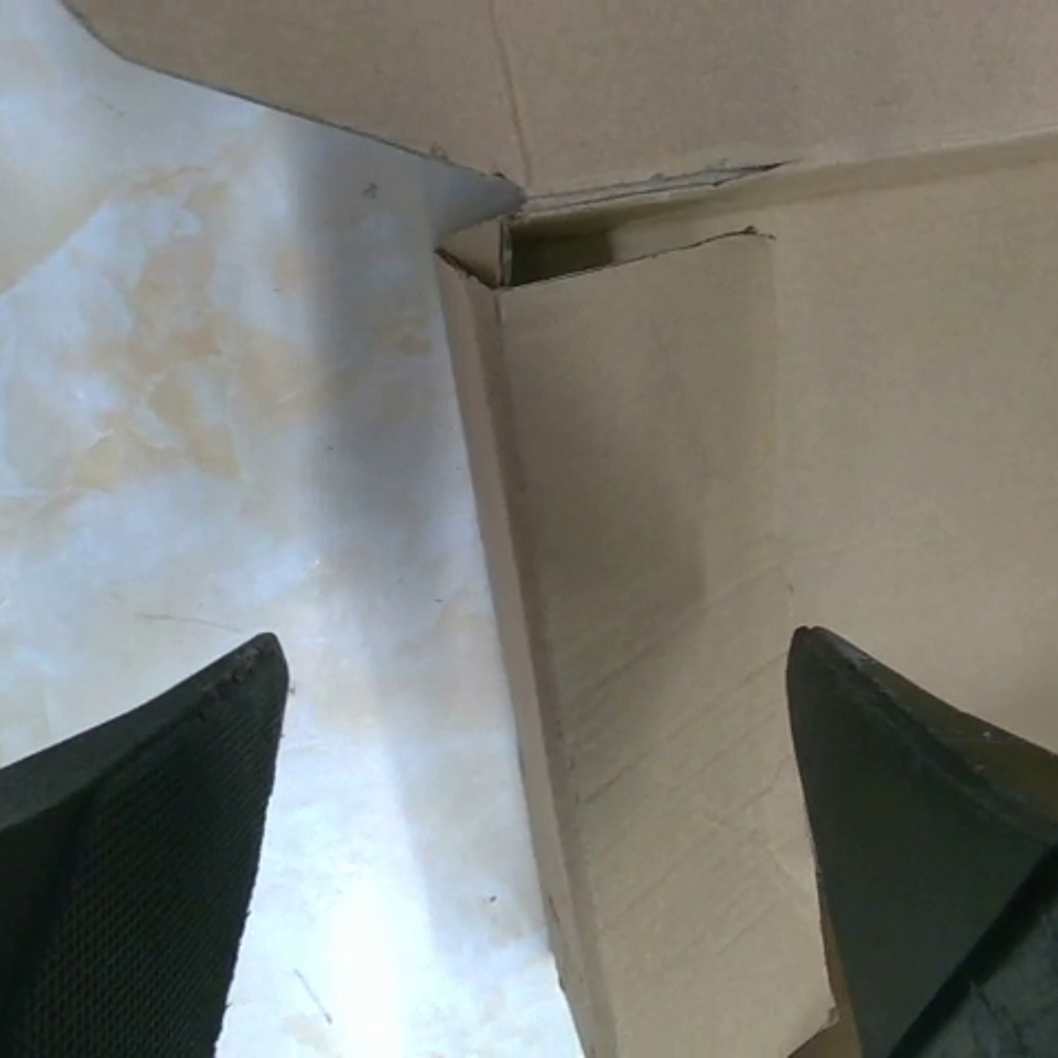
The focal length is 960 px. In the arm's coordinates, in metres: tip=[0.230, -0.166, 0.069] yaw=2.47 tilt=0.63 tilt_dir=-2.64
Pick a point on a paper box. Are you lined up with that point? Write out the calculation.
Paper box: pixel (951, 309)
Where the gripper would land, going straight down: (542, 652)
Gap right in the picture ≈ 0.112 m
Gap up in the picture ≈ 0.048 m
Picture right, in the arm's axes = (cos(yaw), sin(yaw)) = (cos(2.47), sin(2.47)) = (-0.783, 0.622)
Picture up, in the arm's axes = (-sin(yaw), cos(yaw)) = (-0.622, -0.783)
Move = gap right × picture right + gap up × picture up = 0.112 × (-0.783, 0.622) + 0.048 × (-0.622, -0.783) = (-0.118, 0.032) m
New position = tip + move = (0.230, -0.166) + (-0.118, 0.032) = (0.112, -0.134) m
Distance to move = √((-0.118)² + 0.032²) = 0.122 m
Lined up (within 0.02 m)? 0.122 ≥ 0.02, so no
